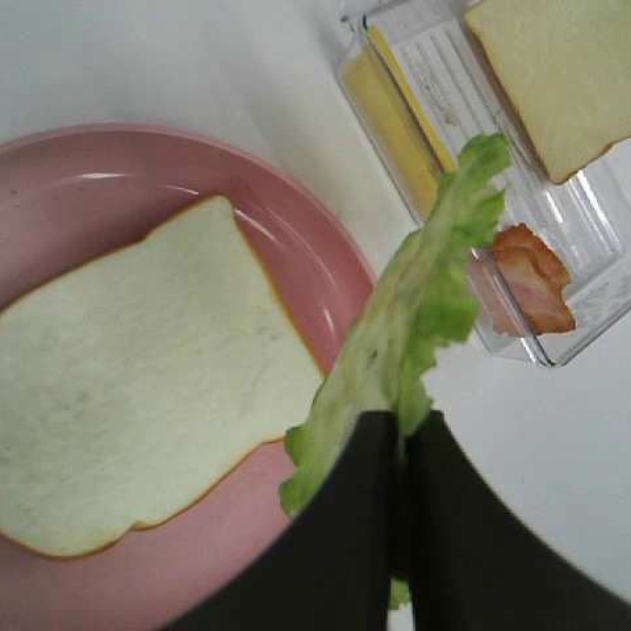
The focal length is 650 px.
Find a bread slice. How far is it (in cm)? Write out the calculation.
Location: (149, 367)
Edges: (60, 278), (184, 508)
Apparent size = sqrt((184 - 60)**2 + (508 - 278)**2) = 261 px
True size ~ 9.9 cm
Depth = focal length * true size / apparent size = 650 * 9.9 / 261 = 24.7 cm
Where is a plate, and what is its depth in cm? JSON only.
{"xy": [70, 193], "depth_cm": 25.9}
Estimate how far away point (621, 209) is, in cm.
39.9
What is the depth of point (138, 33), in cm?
28.8
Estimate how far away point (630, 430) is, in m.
0.39
